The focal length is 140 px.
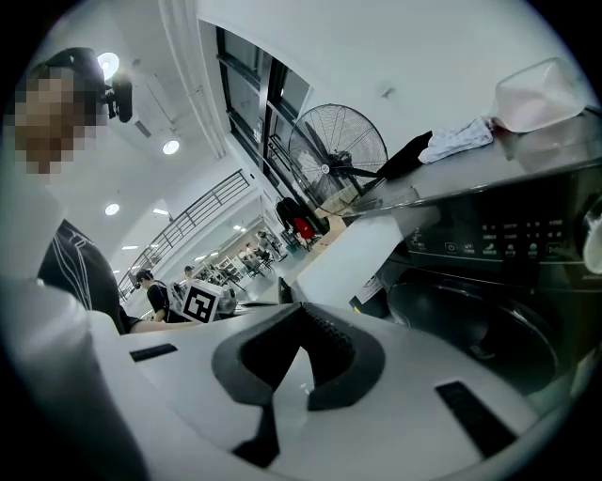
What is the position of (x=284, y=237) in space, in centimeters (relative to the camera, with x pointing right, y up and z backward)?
(-61.4, -2.1, -477.0)

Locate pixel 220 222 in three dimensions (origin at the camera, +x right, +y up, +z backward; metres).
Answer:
(-3.007, 0.529, -4.779)

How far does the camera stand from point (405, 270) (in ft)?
0.896

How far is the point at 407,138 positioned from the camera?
0.632 meters

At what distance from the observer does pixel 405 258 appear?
261 mm

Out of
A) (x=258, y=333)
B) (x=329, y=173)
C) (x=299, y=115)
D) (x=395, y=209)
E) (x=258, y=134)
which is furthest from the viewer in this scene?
(x=258, y=134)

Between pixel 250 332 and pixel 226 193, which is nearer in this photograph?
pixel 250 332

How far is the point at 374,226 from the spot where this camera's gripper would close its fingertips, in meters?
0.272

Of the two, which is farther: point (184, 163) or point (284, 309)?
point (184, 163)

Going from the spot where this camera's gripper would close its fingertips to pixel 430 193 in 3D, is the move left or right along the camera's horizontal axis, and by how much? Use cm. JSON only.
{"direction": "right", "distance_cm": 18.3}

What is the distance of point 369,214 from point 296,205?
313.7 cm

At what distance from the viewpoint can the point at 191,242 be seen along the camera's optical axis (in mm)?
4572

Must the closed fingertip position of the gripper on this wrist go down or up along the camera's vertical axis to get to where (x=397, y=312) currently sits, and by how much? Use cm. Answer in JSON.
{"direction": "down", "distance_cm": 16.1}

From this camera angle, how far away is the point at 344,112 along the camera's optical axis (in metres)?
0.625

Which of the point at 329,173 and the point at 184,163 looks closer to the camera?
the point at 329,173

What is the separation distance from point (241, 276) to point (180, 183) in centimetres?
422.1

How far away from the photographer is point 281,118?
5.740 feet

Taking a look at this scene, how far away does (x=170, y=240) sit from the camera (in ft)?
14.360

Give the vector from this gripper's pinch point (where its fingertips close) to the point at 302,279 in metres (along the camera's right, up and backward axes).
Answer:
(0.006, -0.054, -0.238)

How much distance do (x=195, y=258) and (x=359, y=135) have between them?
6.213m

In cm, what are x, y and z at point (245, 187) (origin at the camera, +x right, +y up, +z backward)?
(-211.2, 180.4, -485.2)

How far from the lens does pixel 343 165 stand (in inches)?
34.69

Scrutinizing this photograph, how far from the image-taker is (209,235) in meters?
4.786

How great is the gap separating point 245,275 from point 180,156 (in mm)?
4818

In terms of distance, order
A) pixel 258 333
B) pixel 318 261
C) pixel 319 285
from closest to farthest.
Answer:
pixel 258 333, pixel 319 285, pixel 318 261

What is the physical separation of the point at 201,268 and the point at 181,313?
592.7 cm

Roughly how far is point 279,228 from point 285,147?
116.45 inches
